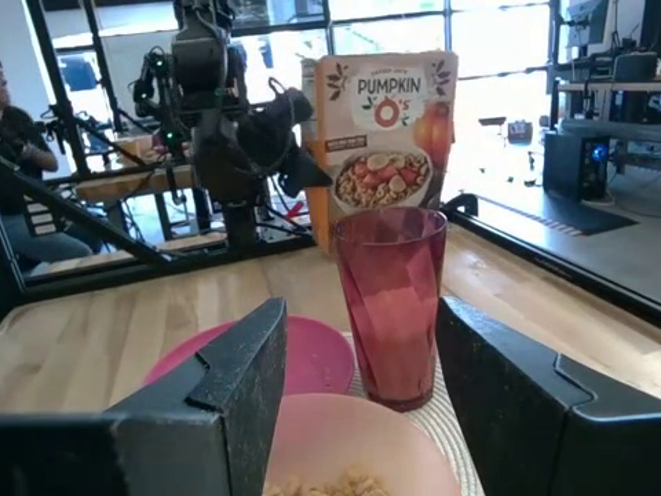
Question: Is it the surface at column 529, row 391 or the surface at column 364, row 371 that's farther from the camera?
Answer: surface at column 364, row 371

Question: Give me the range from the camera to the surface at column 138, row 161. Measure in meters.
Answer: 1.665

Question: What's the length of the vector from the surface at column 529, row 391 to the surface at column 612, row 106? Measure in meters.
Answer: 4.082

Question: Is the surface at column 552, row 177 set back farther from the camera than the surface at column 284, row 177? True or false?
Answer: True

Question: Estimate how far from the lens the surface at column 612, row 106 is. Measure in meters.
Answer: 3.389

